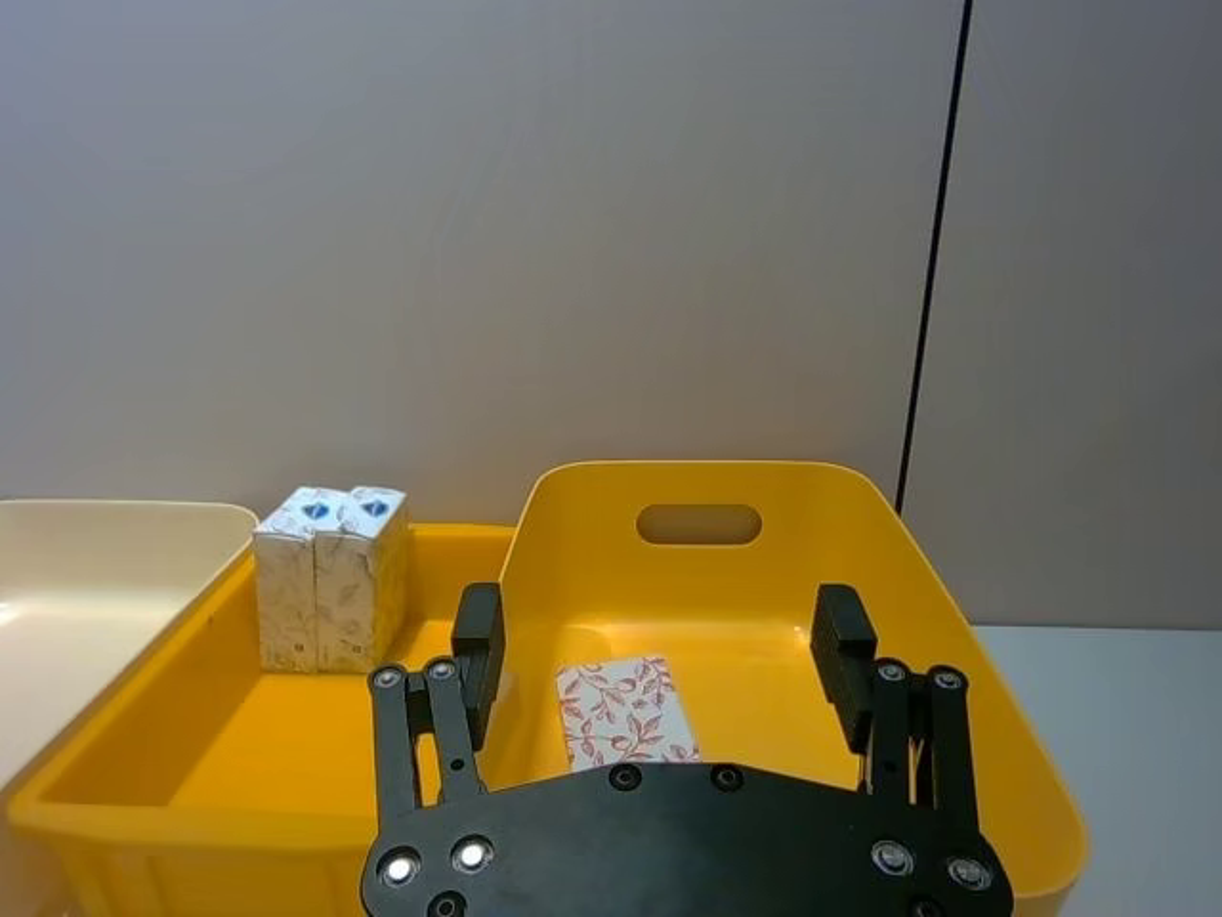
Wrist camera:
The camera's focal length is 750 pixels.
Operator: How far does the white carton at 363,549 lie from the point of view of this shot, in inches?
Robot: 17
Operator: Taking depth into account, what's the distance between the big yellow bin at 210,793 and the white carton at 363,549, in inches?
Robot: 6
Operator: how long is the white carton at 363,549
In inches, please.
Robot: 4
